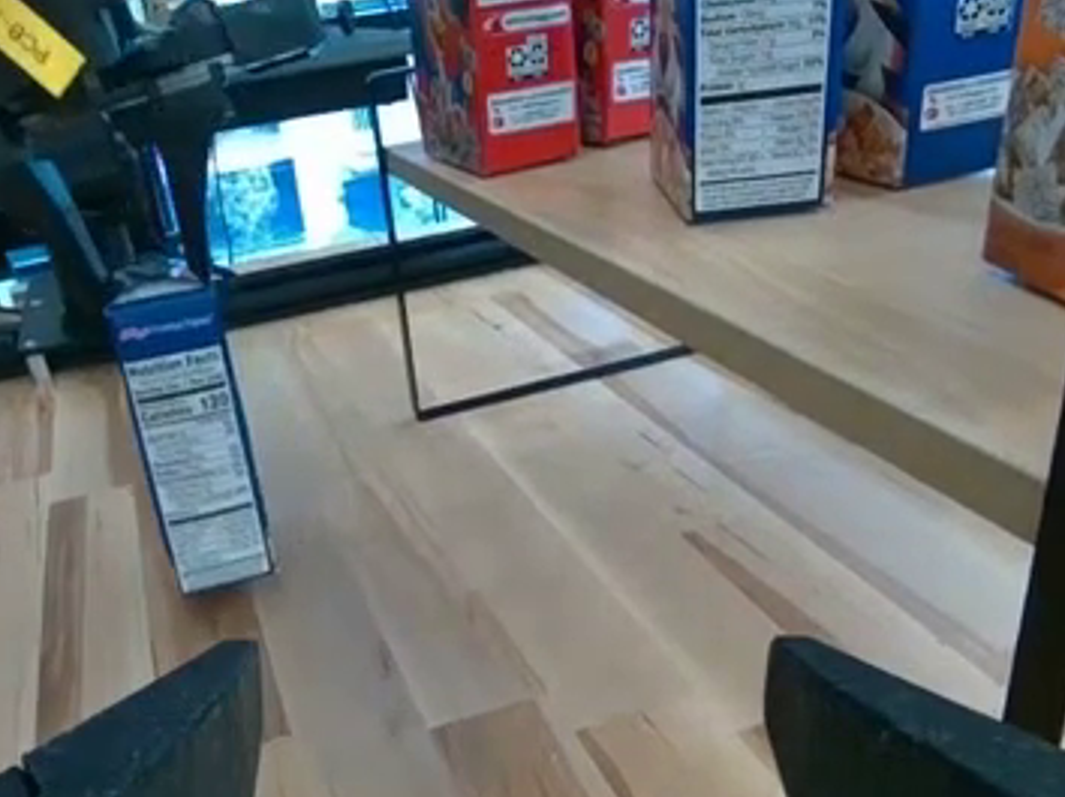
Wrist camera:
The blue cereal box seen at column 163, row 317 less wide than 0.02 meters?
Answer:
No.
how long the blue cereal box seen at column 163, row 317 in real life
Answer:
Roughly 0.122 meters.
